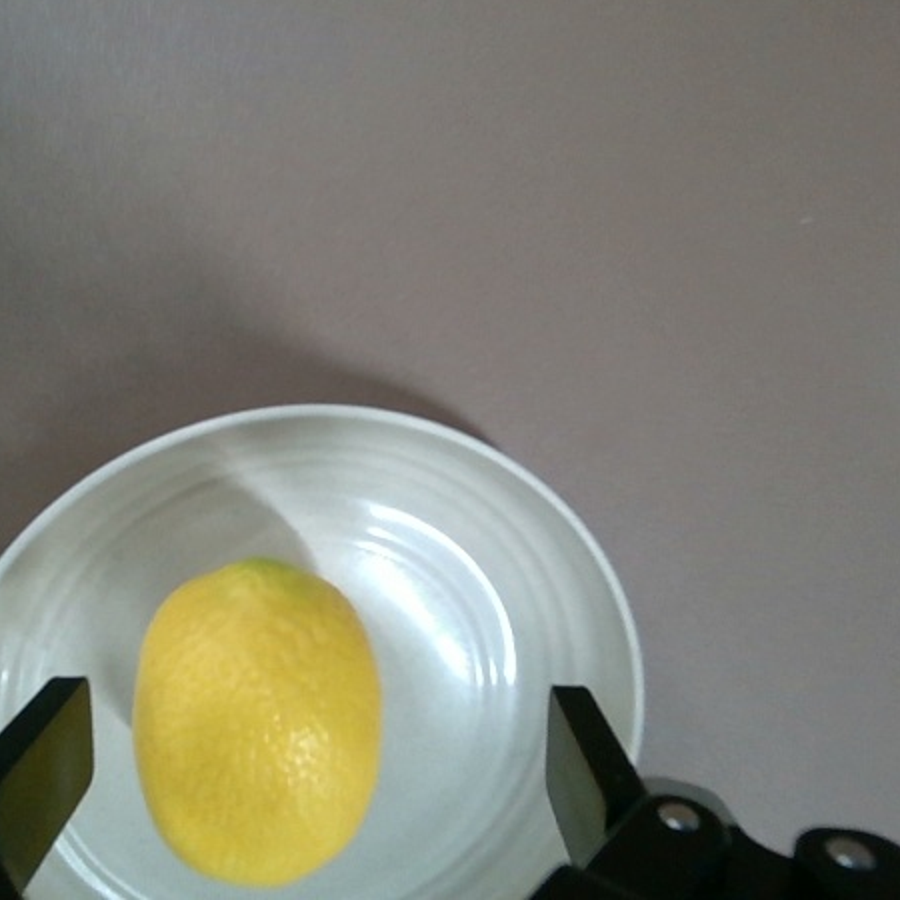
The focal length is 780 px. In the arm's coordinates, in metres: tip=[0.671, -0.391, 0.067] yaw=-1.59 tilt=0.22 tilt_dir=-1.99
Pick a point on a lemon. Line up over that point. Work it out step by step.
Lemon: pixel (259, 689)
Going straight down, the gripper lands at: (315, 697)
Gap right in the picture ≈ -0.013 m
Gap up in the picture ≈ 0.004 m
Picture right, in the arm's axes = (cos(yaw), sin(yaw)) = (cos(-1.59), sin(-1.59)) = (-0.019, -1.000)
Picture up, in the arm's axes = (-sin(yaw), cos(yaw)) = (1.000, -0.019)
Move = gap right * picture right + gap up * picture up = -0.013 * (-0.019, -1.000) + 0.004 * (1.000, -0.019) = (0.004, 0.013) m
Goal = tip + move = (0.671, -0.391) + (0.004, 0.013) = (0.675, -0.378) m
Distance to move = sqrt(0.004^2 + 0.013^2) = 0.014 m
Lined up to begin with (within 0.02 m)? 0.014 < 0.02, so yes
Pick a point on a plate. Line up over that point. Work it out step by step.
Plate: pixel (481, 589)
Going straight down, the gripper lands at: (315, 697)
Gap right in the picture ≈ 0.056 m
Gap up in the picture ≈ 0.001 m
Picture right, in the arm's axes = (cos(yaw), sin(yaw)) = (cos(-1.59), sin(-1.59)) = (-0.019, -1.000)
Picture up, in the arm's axes = (-sin(yaw), cos(yaw)) = (1.000, -0.019)
Move = gap right * picture right + gap up * picture up = 0.056 * (-0.019, -1.000) + 0.001 * (1.000, -0.019) = (0.000, -0.056) m
Goal = tip + move = (0.671, -0.391) + (0.000, -0.056) = (0.671, -0.447) m
Distance to move = sqrt(0.000^2 + (-0.056)^2) = 0.056 m
Lined up to begin with (within 0.02 m)? 0.056 >= 0.02, so no
